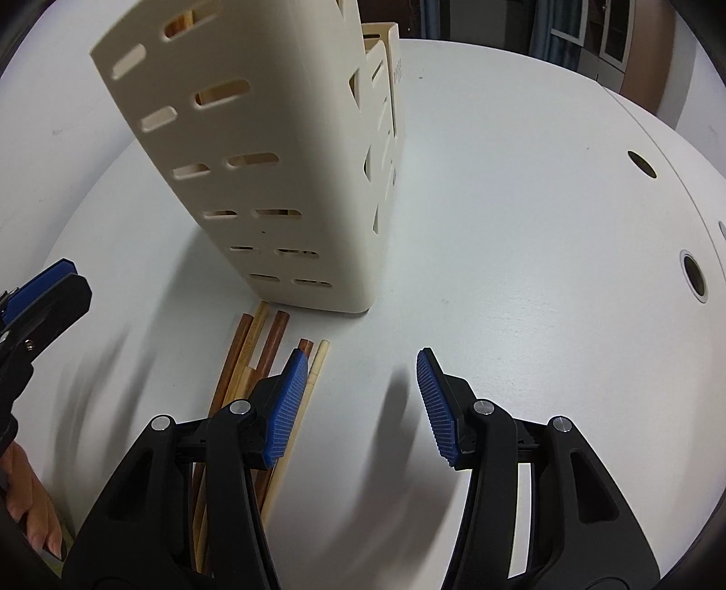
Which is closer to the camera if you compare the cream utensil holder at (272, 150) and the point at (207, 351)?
The cream utensil holder at (272, 150).

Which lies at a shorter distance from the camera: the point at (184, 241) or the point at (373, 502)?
The point at (373, 502).

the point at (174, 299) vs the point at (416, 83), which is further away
The point at (416, 83).

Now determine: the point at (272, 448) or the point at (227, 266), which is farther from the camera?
The point at (227, 266).

